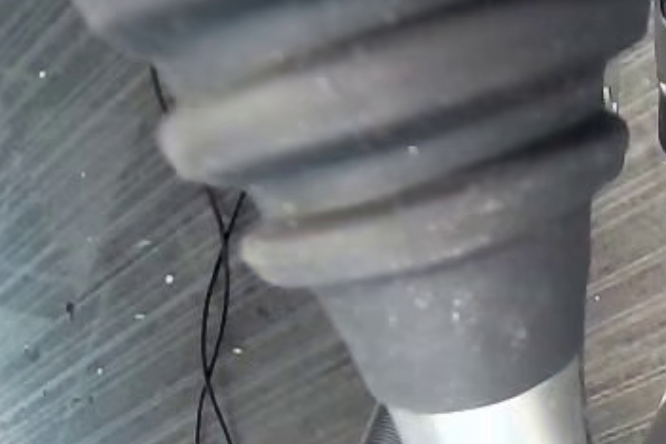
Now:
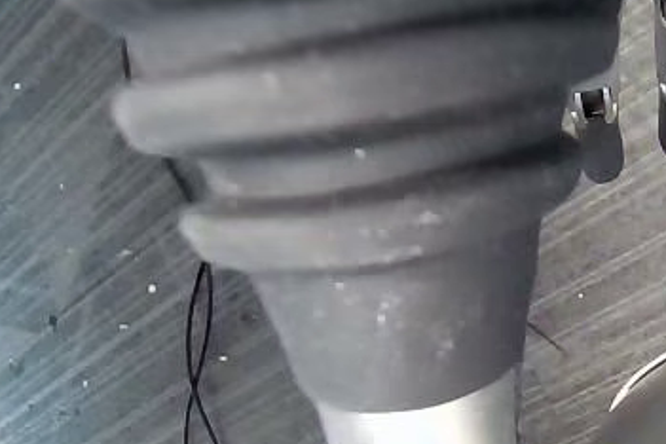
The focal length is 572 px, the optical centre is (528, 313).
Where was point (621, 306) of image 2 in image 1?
[638, 310]
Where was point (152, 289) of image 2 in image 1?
[169, 279]
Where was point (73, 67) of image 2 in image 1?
[98, 57]
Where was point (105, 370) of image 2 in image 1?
[120, 359]
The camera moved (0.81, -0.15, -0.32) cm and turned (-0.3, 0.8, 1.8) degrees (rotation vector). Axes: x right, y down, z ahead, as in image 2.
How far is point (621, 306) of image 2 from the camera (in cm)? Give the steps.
Match in image 1: (638, 310)
Lens distortion: small
With the camera's turn undone = (638, 310) rotated by (0.3, -0.8, -1.8) degrees = (630, 304)
Shift in x = 630 - 621 = 9 px, too small to triangulate
Depth by eye: about 62.7 cm
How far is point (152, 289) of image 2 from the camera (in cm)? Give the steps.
Match in image 1: (169, 279)
Lens distortion: small
With the camera's turn undone = (169, 279) rotated by (0.3, -0.8, -1.8) degrees = (157, 287)
Shift in x = 157 - 152 = 5 px, too small to triangulate
Depth by eye: about 79.9 cm
